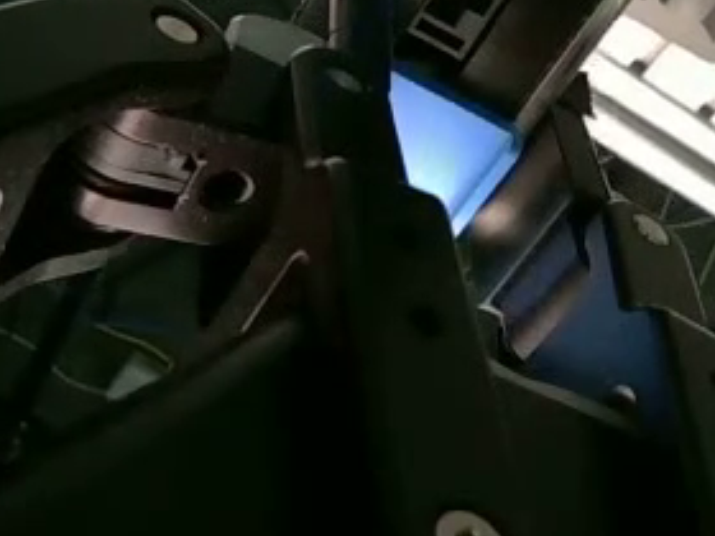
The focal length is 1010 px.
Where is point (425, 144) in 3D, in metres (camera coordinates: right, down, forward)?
(0.009, -0.017, 0.141)

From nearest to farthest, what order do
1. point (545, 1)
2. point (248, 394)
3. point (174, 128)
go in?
point (248, 394), point (174, 128), point (545, 1)

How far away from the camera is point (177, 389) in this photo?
78 millimetres

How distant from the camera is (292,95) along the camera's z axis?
0.358ft

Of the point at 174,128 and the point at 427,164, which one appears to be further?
the point at 427,164

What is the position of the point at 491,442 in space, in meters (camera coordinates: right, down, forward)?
(0.010, 0.013, 0.077)

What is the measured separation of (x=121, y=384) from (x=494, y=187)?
1.602 metres

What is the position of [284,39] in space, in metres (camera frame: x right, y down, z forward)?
(-0.009, -0.028, 0.123)

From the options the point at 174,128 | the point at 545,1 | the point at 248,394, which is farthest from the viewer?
the point at 545,1

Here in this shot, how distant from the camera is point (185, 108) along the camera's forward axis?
0.350 feet

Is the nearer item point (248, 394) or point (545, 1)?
point (248, 394)

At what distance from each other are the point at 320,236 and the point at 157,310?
1.525 meters

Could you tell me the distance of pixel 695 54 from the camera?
1.398ft

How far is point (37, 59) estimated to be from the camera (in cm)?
9.2

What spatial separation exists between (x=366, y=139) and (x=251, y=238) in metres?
0.019

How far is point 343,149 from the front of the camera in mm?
101

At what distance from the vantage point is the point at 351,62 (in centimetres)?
11.8

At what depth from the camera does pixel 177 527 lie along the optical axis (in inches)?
2.69

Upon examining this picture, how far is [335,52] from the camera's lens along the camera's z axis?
11.8cm

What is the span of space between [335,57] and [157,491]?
6.3cm
